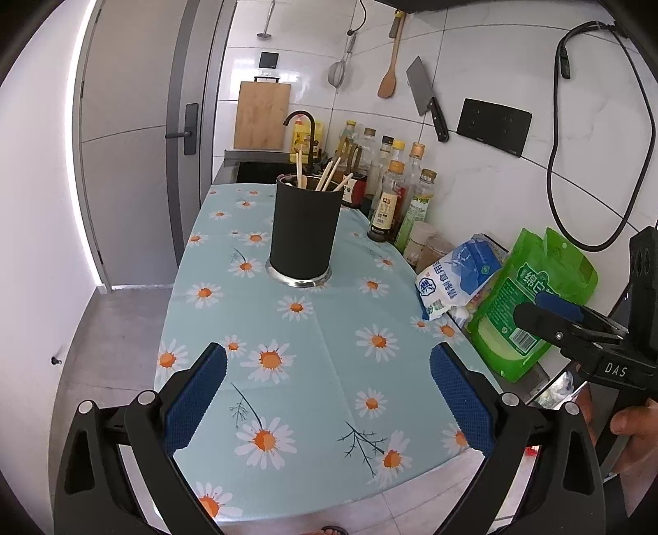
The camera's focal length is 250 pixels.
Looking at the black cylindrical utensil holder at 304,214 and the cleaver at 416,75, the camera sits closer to the black cylindrical utensil holder.
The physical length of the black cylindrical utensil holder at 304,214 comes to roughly 19.3 centimetres.
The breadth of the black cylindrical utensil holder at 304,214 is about 9.9 centimetres.
